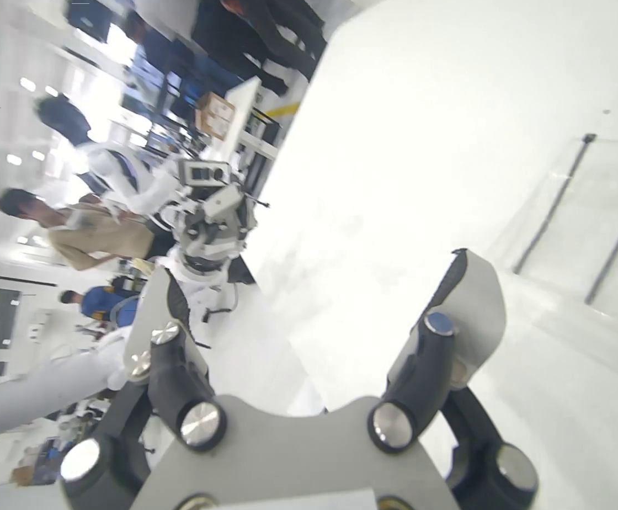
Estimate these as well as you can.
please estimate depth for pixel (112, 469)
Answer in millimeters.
Maybe 67 millimeters.
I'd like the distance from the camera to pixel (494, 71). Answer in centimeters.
Roughly 23.0 centimeters.
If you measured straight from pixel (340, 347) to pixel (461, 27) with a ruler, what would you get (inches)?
I get 16.0 inches.
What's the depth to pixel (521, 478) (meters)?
Estimated at 0.064 meters.
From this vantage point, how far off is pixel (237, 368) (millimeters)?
Roughly 2078 millimeters.
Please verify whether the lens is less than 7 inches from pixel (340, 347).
Nope.
